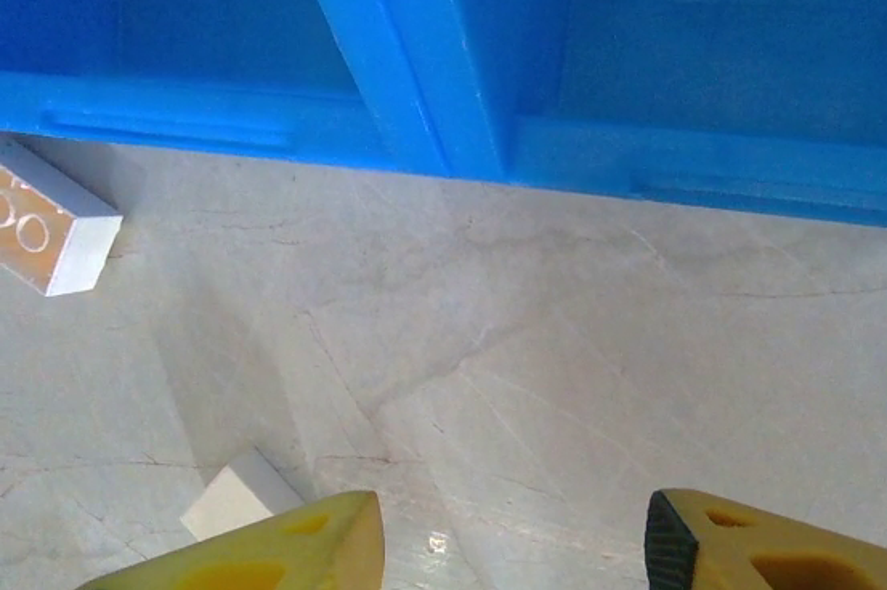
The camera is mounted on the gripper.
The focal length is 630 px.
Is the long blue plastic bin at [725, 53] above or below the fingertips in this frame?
The long blue plastic bin at [725, 53] appears above the fingertips in the frame.
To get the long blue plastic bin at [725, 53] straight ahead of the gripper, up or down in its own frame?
You'd move up.
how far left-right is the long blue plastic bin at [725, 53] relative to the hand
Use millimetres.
Approximately 58 millimetres to the right.
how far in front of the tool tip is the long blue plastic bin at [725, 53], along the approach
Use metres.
Approx. 0.115 metres.
